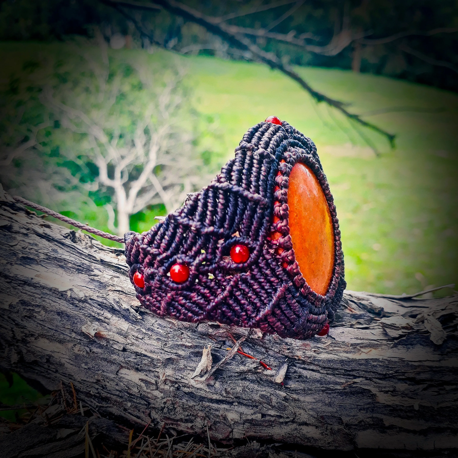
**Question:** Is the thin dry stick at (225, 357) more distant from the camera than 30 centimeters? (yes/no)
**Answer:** no

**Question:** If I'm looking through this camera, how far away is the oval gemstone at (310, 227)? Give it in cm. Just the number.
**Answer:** 13.4

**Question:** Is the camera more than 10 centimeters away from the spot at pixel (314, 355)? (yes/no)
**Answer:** yes

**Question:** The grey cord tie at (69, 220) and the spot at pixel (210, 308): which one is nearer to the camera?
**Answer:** spot at pixel (210, 308)

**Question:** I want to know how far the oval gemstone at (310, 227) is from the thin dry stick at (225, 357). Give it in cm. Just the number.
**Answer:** 4.4

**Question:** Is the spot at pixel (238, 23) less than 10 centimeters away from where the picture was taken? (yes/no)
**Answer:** no

